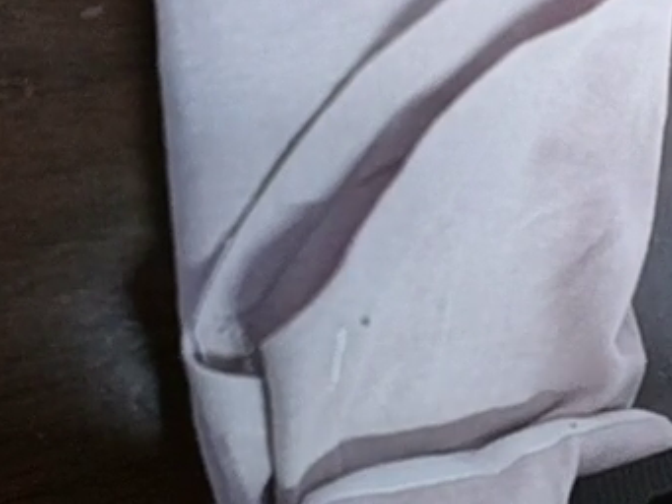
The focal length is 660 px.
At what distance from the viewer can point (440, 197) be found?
0.313 ft

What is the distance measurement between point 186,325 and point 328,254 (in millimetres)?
21

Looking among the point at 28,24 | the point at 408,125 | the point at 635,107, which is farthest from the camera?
the point at 635,107

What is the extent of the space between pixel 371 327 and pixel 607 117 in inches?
2.44

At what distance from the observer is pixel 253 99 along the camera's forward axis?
0.082 m

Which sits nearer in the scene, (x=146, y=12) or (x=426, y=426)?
(x=146, y=12)

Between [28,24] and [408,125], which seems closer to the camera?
[28,24]

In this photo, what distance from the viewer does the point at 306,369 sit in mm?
87

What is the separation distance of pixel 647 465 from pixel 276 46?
0.094 meters

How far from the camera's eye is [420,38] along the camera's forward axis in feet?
0.298

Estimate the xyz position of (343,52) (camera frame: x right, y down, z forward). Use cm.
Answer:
(0.1, -2.7, 8.7)

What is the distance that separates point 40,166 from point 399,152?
48 mm

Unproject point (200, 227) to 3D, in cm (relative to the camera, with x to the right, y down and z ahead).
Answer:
(-1.7, -0.3, 8.2)

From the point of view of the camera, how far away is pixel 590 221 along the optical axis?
0.115 meters

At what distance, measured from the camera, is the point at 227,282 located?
0.084m

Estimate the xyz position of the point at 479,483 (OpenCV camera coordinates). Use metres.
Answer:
(0.023, 0.037, 0.100)

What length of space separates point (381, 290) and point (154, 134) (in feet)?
0.122

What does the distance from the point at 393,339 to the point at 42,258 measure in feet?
0.163

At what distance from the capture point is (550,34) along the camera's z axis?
0.102 m

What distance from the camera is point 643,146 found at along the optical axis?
121 mm

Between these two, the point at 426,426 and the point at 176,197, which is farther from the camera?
the point at 426,426

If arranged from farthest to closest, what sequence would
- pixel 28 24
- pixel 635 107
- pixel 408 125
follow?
1. pixel 635 107
2. pixel 408 125
3. pixel 28 24

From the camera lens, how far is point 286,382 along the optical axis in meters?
0.086
